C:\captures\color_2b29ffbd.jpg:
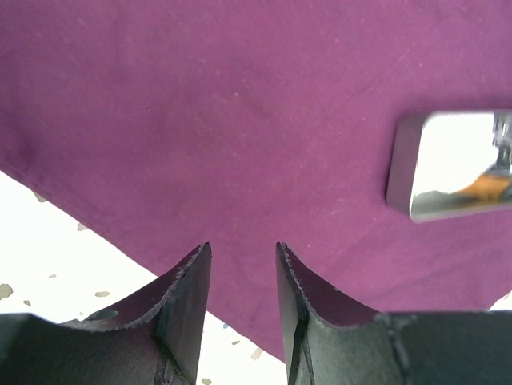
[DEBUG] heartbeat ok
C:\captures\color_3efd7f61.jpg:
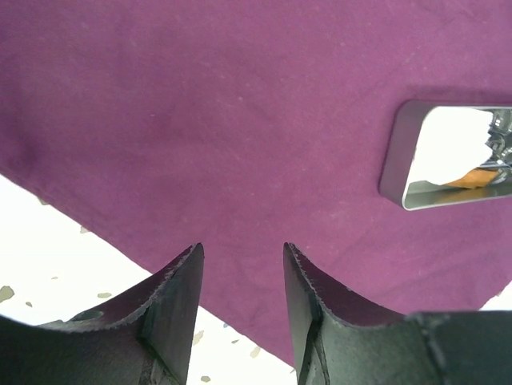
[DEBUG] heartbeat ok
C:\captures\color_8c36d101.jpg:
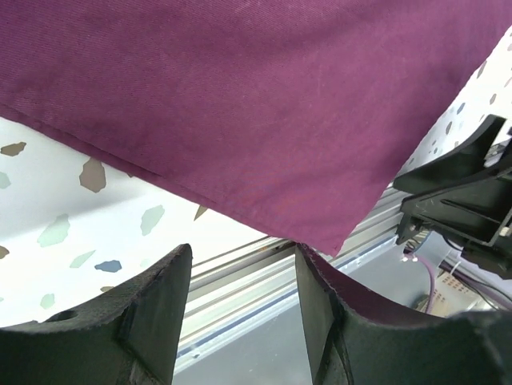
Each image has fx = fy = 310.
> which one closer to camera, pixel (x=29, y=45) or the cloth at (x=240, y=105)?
Pixel (x=29, y=45).
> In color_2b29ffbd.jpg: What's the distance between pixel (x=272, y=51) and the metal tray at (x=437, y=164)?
18.0 centimetres.
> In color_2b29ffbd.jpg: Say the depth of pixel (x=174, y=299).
8.3 centimetres.
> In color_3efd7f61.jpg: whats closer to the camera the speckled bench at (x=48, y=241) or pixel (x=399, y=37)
The speckled bench at (x=48, y=241).
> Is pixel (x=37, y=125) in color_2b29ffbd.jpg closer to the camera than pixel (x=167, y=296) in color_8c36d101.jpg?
No.
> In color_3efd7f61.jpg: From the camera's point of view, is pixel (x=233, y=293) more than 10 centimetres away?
Yes.
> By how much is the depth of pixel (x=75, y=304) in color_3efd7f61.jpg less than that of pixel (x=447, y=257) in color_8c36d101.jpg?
55.1 centimetres.
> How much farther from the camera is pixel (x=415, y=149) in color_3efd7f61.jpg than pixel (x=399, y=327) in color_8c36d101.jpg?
20.1 centimetres.
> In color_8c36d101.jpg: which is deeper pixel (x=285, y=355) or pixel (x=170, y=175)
Pixel (x=285, y=355).
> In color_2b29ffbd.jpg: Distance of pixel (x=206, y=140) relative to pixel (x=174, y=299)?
14.2 centimetres.
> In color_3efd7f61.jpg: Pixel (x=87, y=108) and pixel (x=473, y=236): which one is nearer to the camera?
Pixel (x=87, y=108).
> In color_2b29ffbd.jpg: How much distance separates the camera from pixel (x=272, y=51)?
20.2 centimetres.
